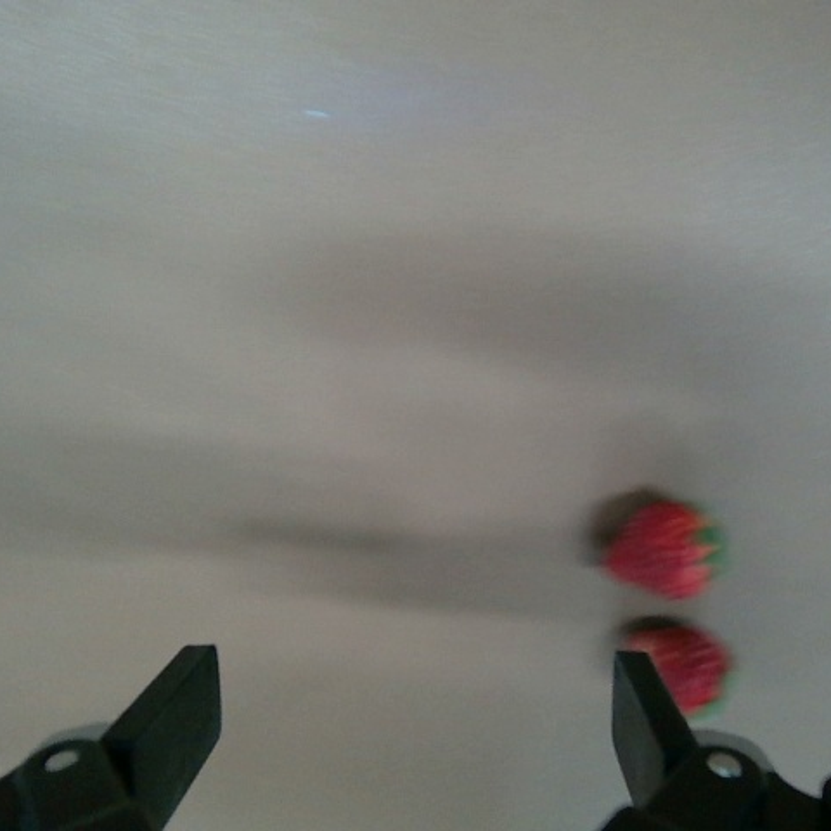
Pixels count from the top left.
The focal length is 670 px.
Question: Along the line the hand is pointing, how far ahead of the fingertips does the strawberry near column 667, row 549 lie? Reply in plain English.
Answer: In the pointing direction, the distance still to close between the jaws and the strawberry near column 667, row 549 is 0.046 m.

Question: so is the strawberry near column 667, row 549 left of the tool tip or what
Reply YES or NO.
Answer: NO

